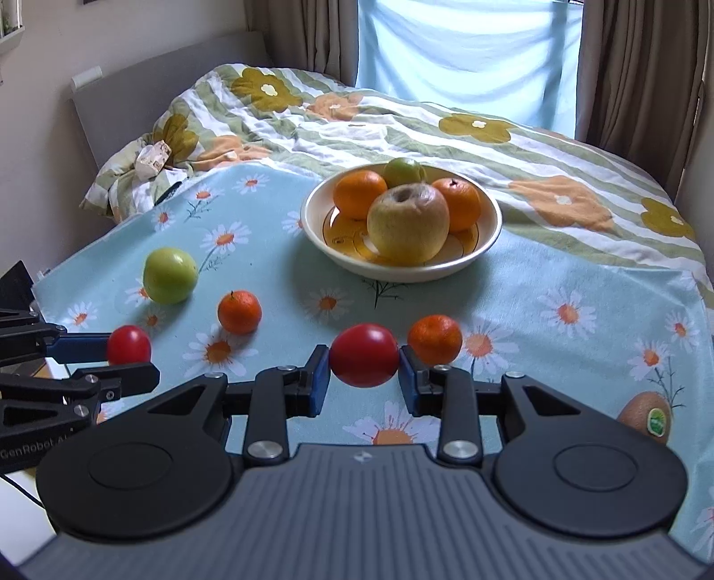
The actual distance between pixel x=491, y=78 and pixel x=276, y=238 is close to 1.462 m.
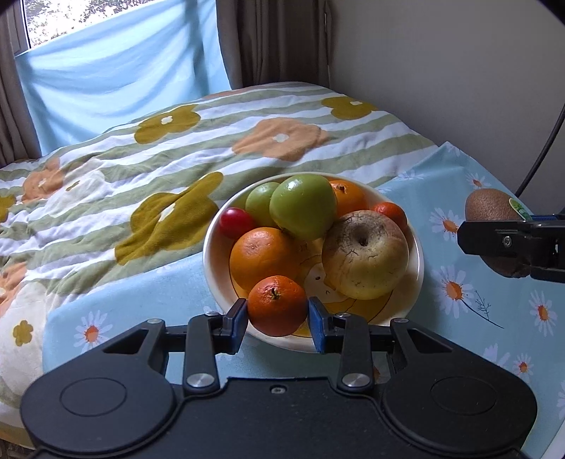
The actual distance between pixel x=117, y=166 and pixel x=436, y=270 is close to 0.888 m.
